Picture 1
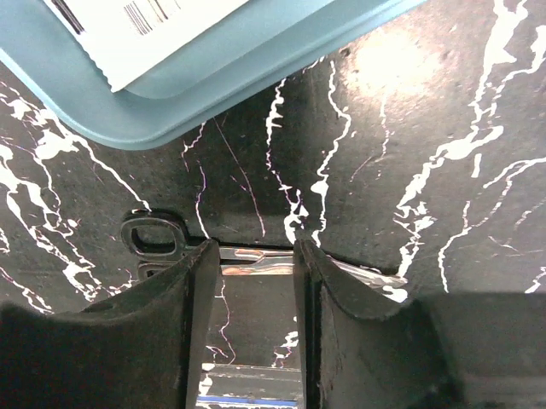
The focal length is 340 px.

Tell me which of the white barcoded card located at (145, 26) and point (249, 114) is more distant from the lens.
point (249, 114)
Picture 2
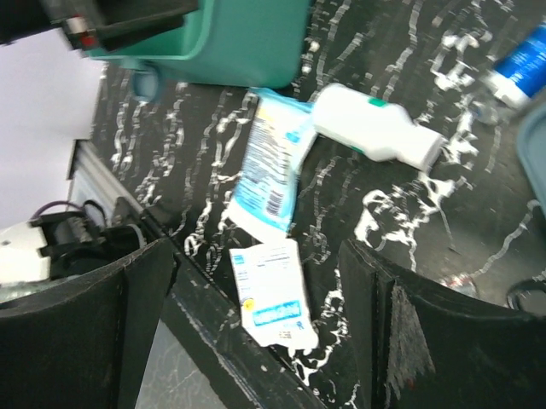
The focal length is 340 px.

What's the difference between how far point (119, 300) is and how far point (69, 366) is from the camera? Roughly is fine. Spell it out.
one inch
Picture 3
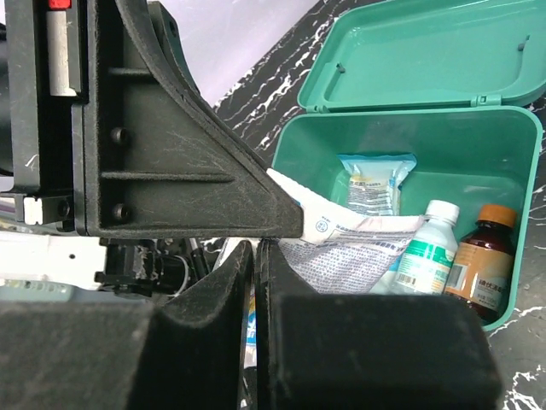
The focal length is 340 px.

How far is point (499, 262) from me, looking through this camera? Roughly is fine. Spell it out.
eleven inches
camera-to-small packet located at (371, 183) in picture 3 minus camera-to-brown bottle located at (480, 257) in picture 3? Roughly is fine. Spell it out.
four inches
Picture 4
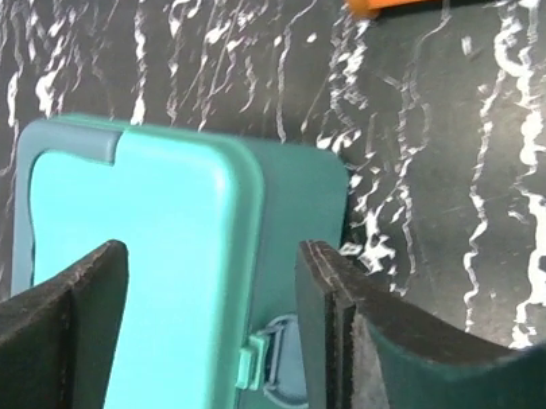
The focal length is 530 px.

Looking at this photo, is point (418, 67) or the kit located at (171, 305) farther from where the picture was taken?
point (418, 67)
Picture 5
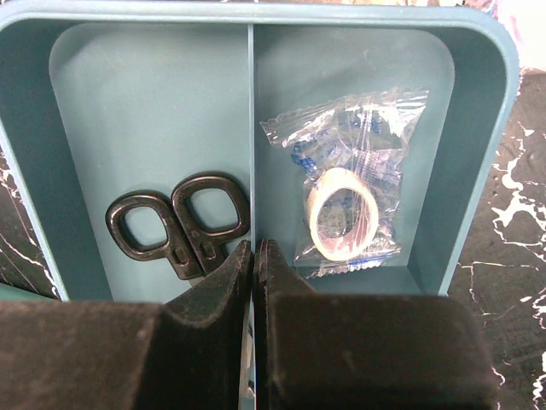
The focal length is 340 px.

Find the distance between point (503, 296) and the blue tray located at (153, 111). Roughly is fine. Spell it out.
nine inches
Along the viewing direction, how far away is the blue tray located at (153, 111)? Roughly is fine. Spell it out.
five inches
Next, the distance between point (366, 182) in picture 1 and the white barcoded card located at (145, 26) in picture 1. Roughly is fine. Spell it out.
four inches
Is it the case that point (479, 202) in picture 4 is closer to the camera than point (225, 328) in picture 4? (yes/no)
no
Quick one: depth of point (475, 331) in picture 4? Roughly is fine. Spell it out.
thirteen inches
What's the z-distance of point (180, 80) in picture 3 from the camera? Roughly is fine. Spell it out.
five inches
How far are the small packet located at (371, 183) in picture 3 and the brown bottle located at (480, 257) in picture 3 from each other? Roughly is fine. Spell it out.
five inches
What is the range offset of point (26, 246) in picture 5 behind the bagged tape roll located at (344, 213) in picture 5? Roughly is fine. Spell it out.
four inches
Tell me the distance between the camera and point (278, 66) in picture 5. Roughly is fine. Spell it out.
five inches
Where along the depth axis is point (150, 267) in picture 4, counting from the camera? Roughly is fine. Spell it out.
ten inches
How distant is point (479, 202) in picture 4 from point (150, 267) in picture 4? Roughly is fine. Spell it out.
eight inches
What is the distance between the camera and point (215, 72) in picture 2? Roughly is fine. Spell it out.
twelve inches
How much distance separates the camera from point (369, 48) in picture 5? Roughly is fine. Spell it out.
five inches
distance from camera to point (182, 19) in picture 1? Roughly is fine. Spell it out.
four inches
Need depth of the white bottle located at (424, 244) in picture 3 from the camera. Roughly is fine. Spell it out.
twelve inches
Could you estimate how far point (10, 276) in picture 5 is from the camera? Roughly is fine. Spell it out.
eleven inches
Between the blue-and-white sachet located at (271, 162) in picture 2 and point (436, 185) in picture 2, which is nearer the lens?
point (436, 185) in picture 2
